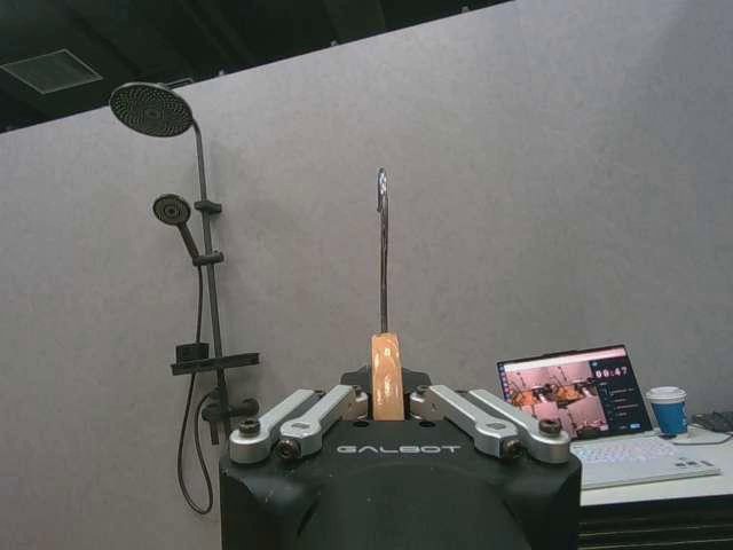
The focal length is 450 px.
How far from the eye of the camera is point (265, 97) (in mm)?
1674

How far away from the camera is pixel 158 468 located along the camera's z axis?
1.586 metres

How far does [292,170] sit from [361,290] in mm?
507

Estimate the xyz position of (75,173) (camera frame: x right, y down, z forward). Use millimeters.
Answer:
(-1153, -419, 1794)

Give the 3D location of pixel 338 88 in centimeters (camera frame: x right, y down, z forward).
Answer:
(-8.3, -68.4, 162.3)

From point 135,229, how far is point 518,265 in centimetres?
140.2

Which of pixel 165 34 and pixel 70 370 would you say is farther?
pixel 165 34

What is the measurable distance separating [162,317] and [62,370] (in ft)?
1.517

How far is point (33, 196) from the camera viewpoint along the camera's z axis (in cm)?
182.0

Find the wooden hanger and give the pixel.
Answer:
(385,376)

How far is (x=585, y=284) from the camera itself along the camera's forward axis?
139.3 centimetres

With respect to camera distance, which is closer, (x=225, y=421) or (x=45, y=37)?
(x=225, y=421)

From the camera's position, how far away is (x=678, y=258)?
4.435ft

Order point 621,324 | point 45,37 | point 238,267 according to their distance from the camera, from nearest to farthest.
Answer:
point 621,324 < point 238,267 < point 45,37

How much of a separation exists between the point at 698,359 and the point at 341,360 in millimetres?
1079

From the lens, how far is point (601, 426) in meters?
1.157

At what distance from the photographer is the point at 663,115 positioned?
1.404 metres

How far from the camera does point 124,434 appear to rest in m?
1.624
